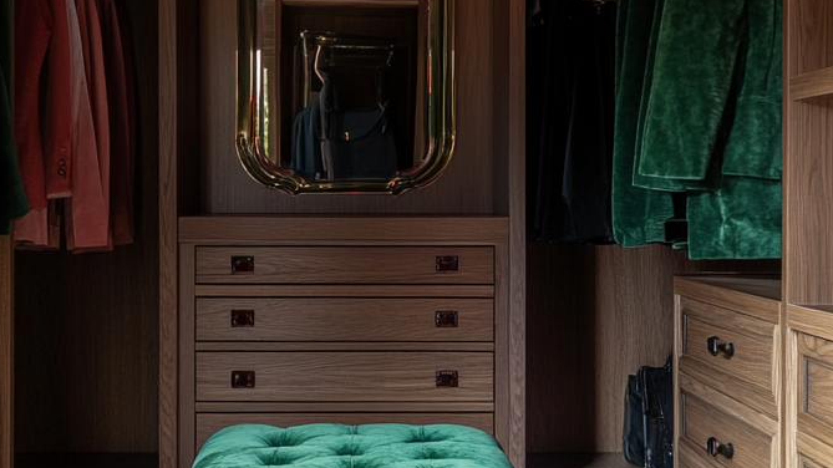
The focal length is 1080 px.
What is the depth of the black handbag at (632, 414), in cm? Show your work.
Endpoints: (633, 373), (633, 464)
Real size ≈ 27.7 cm
Size in the image = 464 - 373 = 91 px
Distance from the camera = focal length × real size / size in the image = 1080 × 27.7 / 91 = 328.7 cm
